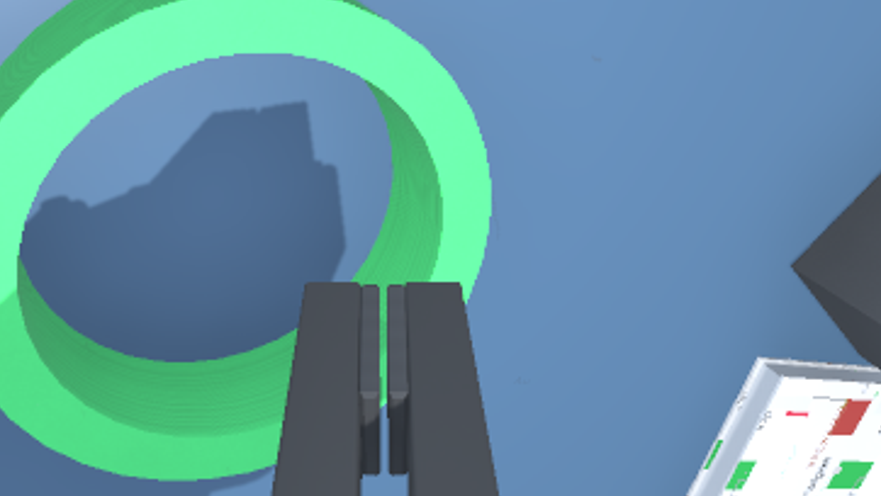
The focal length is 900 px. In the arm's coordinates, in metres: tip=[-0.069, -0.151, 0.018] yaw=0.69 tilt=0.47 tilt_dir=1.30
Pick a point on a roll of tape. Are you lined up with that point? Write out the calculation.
Roll of tape: at (83, 76)
Where the gripper would land: (235, 114)
Gap right in the image: about -0.027 m
Gap up in the image: about 0.020 m
Image right, in the arm's axes = (cos(yaw), sin(yaw)) = (cos(0.69), sin(0.69)) = (0.771, 0.637)
Image up, in the arm's axes = (-sin(yaw), cos(yaw)) = (-0.637, 0.771)
Move = gap right * image right + gap up * image up = -0.027 * (0.771, 0.637) + 0.020 * (-0.637, 0.771) = (-0.034, -0.002) m
Goal = tip + move = (-0.069, -0.151) + (-0.034, -0.002) = (-0.103, -0.153) m
Distance to move = sqrt((-0.034)^2 + (-0.002)^2) = 0.034 m
Lined up (within 0.02 m)? 0.034 >= 0.02, so no
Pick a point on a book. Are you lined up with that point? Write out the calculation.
Book: at (877, 492)
Where the gripper would land: (235, 114)
Gap right in the image: about 0.202 m
Gap up in the image: about -0.165 m
Image right, in the arm's axes = (cos(yaw), sin(yaw)) = (cos(0.69), sin(0.69)) = (0.771, 0.637)
Image up, in the arm's axes = (-sin(yaw), cos(yaw)) = (-0.637, 0.771)
Move = gap right * image right + gap up * image up = 0.202 * (0.771, 0.637) + (-0.165) * (-0.637, 0.771) = (0.261, 0.001) m
Goal = tip + move = (-0.069, -0.151) + (0.261, 0.001) = (0.192, -0.150) m
Distance to move = sqrt(0.261^2 + 0.001^2) = 0.261 m
Lined up (within 0.02 m)? 0.261 >= 0.02, so no
